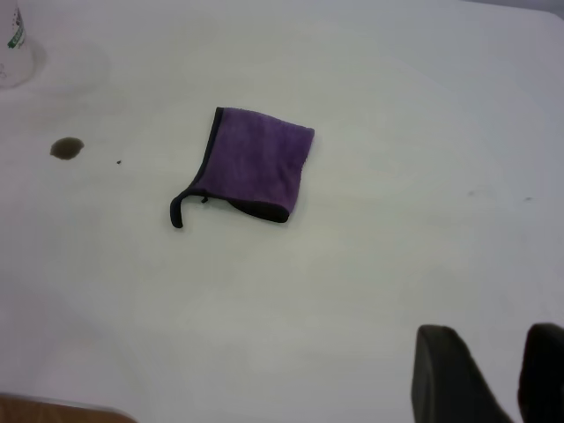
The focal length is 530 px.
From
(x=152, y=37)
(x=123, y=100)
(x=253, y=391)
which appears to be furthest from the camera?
(x=152, y=37)

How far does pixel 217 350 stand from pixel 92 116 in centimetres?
30.5

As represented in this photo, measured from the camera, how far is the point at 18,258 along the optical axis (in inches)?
20.17

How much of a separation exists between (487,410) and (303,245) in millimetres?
442

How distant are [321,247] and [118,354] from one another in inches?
8.32

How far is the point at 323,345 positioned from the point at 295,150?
0.700 ft

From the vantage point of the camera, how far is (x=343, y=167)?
0.581 m

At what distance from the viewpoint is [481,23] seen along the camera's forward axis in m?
0.708

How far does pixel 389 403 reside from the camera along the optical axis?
456mm

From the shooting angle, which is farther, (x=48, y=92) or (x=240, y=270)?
(x=48, y=92)

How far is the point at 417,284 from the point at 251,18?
1.326ft

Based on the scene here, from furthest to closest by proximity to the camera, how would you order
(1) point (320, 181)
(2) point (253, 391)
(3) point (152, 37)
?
(3) point (152, 37)
(1) point (320, 181)
(2) point (253, 391)

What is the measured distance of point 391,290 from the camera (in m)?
0.509

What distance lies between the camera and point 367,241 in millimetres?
535

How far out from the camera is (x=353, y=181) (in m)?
0.572

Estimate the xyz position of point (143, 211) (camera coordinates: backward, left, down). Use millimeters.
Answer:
(-543, 135, -4)

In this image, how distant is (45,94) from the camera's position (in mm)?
616

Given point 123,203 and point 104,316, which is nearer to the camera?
point 104,316

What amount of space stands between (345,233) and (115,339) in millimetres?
238

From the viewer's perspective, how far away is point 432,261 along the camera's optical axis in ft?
1.727

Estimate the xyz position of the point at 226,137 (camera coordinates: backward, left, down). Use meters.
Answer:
(-0.587, 0.056, -0.086)

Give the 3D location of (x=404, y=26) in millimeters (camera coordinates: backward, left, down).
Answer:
(-699, -165, -245)
